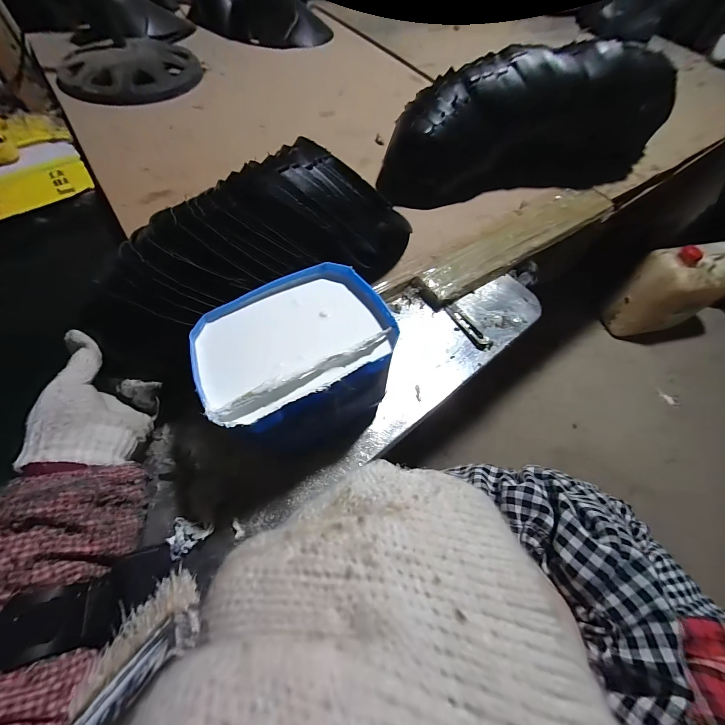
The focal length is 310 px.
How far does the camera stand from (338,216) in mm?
373

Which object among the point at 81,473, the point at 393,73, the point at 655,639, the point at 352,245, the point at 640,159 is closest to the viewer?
the point at 655,639

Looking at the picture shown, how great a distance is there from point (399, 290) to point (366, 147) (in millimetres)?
387

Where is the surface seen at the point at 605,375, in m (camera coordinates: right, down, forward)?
(0.986, 0.053, 1.259)

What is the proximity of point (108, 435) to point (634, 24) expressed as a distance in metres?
1.80

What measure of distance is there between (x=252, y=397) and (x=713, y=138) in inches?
48.65

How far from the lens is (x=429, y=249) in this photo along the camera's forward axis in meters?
0.53

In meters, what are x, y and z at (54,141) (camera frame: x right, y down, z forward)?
(-0.611, -0.439, 0.616)

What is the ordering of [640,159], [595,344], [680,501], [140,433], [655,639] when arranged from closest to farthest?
1. [655,639]
2. [140,433]
3. [640,159]
4. [680,501]
5. [595,344]

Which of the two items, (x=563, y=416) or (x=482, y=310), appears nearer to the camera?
(x=482, y=310)

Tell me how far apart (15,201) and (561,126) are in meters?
0.97

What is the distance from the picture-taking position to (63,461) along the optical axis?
23.9cm

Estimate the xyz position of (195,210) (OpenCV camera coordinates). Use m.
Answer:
(-0.176, -0.160, 0.326)

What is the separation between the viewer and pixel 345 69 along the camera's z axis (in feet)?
2.67

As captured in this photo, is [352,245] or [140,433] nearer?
[140,433]

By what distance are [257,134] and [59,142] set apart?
1.267ft

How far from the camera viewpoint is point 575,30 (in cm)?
106.7

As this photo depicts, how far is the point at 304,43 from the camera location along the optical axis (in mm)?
874

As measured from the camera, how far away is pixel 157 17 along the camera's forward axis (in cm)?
82.9

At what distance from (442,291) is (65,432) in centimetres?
46.1

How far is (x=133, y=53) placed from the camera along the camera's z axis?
68.7 centimetres

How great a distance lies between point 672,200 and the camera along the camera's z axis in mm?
1156

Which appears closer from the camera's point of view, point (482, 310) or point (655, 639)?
point (655, 639)
